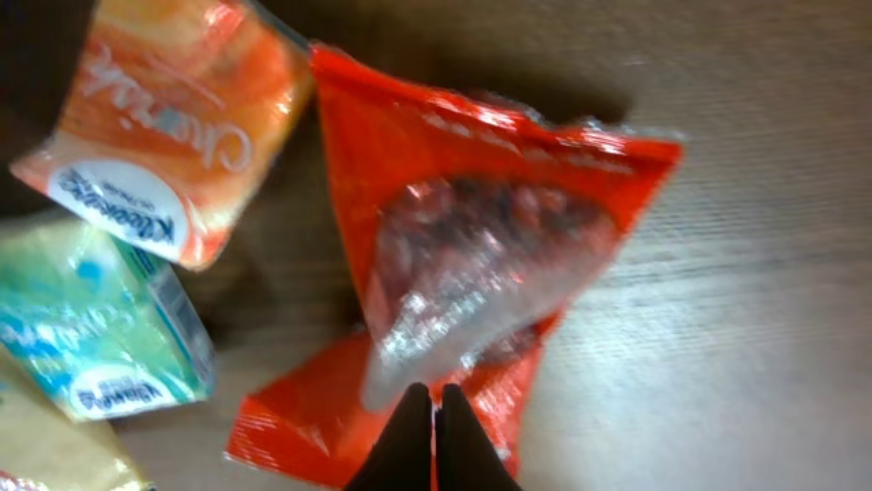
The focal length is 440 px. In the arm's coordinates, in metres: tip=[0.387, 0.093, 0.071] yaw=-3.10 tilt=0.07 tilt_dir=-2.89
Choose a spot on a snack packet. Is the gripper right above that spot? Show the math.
Snack packet: pixel (61, 456)
Going straight down, the gripper lands at: (419, 251)
Error right in the picture: about -0.130 m
Error up in the picture: about -0.063 m
Picture right, in the arm's axes = (cos(yaw), sin(yaw)) = (cos(-3.10), sin(-3.10)) = (-0.999, -0.042)
Picture up, in the arm's axes = (-sin(yaw), cos(yaw)) = (0.042, -0.999)
Move = error right * picture right + error up * picture up = -0.130 * (-0.999, -0.042) + (-0.063) * (0.042, -0.999) = (0.127, 0.068) m
Target = tip + move = (0.387, 0.093) + (0.127, 0.068) = (0.514, 0.161) m
Length of the move = sqrt(0.127^2 + 0.068^2) = 0.144 m
Lined up (within 0.02 m)? 0.144 >= 0.02, so no
